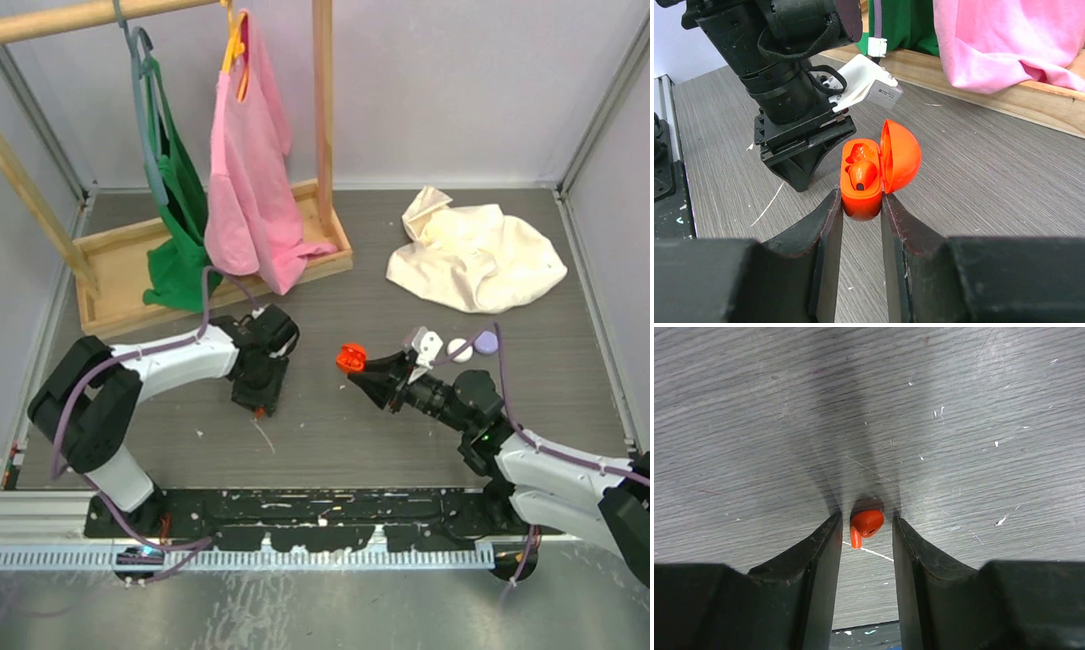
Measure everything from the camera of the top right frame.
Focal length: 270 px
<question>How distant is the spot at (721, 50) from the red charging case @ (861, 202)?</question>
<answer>About 17.5 centimeters.</answer>
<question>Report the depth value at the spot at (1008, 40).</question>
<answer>About 37.5 centimeters.</answer>
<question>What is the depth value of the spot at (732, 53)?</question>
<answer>About 20.2 centimeters.</answer>
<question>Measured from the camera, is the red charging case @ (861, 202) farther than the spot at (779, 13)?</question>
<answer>No.</answer>
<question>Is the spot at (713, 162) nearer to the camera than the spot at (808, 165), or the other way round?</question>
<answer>The spot at (808, 165).</answer>
